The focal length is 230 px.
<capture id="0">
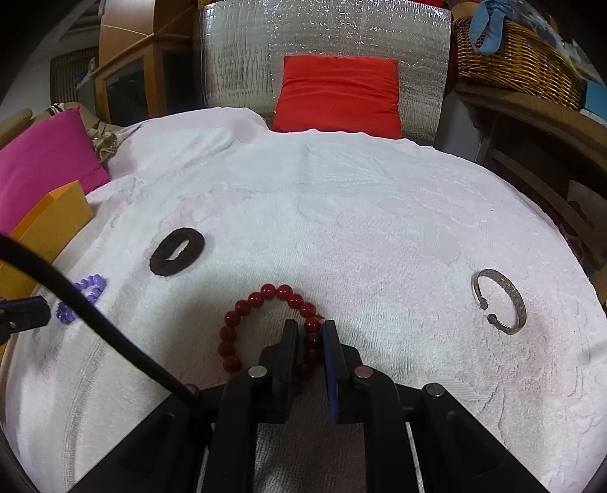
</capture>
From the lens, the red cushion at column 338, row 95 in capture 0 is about 22.5 in away.
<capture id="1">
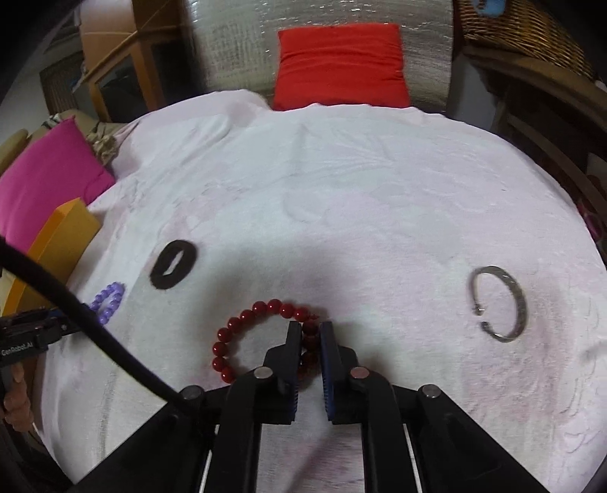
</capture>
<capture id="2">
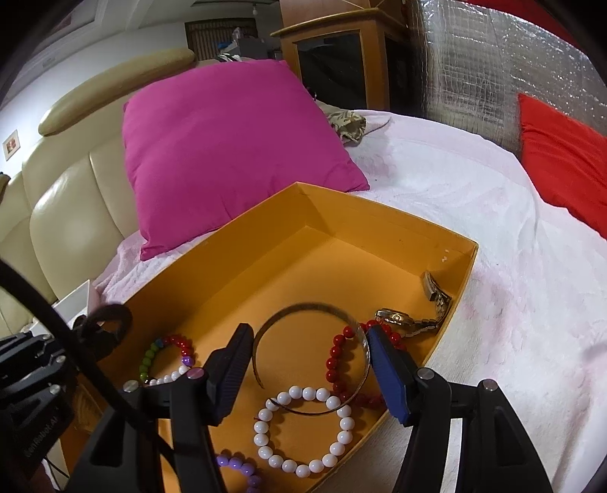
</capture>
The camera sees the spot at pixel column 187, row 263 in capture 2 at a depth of 7.8 in.
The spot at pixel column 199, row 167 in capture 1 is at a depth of 11.6 in.
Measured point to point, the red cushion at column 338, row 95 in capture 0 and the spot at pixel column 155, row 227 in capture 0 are 26.1 in apart.
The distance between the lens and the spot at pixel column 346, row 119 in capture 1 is 14.2 in.
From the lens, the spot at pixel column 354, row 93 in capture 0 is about 22.4 in away.
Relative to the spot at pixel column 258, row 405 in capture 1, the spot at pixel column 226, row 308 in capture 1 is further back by 3.3 in.
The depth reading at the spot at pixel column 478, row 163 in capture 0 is 29.4 in.
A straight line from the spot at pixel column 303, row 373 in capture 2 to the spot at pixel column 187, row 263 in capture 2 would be 5.6 in long.
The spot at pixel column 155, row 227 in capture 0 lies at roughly 7.7 in from the camera.
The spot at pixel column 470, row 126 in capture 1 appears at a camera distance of 14.3 in.
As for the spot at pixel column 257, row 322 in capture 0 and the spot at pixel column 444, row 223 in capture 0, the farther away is the spot at pixel column 444, row 223 in capture 0.
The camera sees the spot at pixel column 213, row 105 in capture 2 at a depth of 10.7 in.
